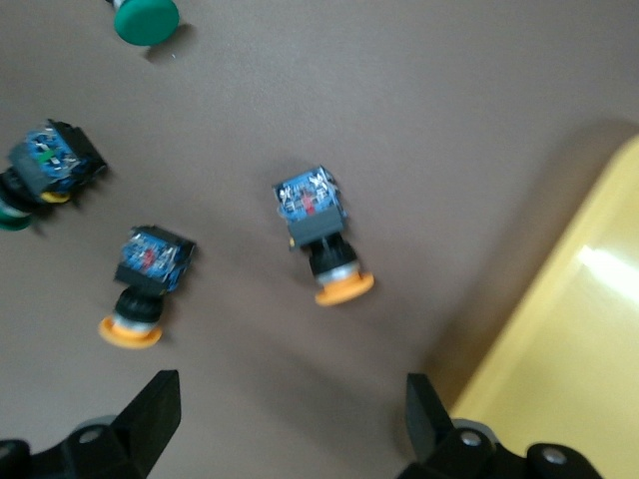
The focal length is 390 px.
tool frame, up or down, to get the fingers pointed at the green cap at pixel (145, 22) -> Up.
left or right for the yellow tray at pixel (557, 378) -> Right.
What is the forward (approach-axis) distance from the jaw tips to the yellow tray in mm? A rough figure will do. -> 86 mm.
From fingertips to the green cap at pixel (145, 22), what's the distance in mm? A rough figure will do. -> 222 mm.
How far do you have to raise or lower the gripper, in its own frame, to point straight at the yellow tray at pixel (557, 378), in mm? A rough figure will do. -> Down: 43 mm.
